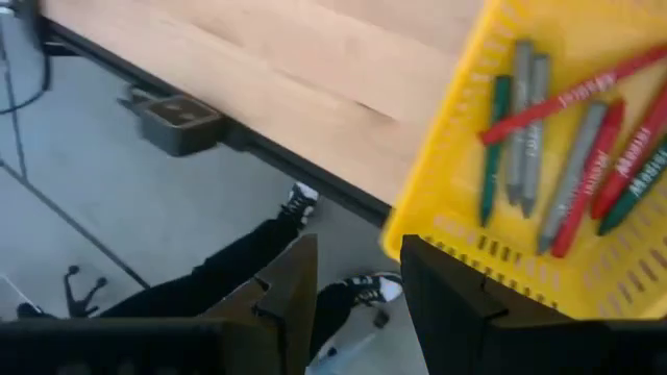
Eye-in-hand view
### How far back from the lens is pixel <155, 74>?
That's 30.7 cm.

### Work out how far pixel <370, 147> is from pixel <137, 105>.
~17.8 cm

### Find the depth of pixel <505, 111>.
The camera is 17.9 cm from pixel <505, 111>.

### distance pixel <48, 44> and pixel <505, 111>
My estimate is 46.6 cm.

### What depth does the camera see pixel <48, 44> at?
Pixel <48, 44> sits about 37.2 cm away.

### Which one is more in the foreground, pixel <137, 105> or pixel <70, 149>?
Pixel <137, 105> is in front.

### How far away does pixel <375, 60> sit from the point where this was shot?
Pixel <375, 60> sits about 21.1 cm away.

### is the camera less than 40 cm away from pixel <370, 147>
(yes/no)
Yes

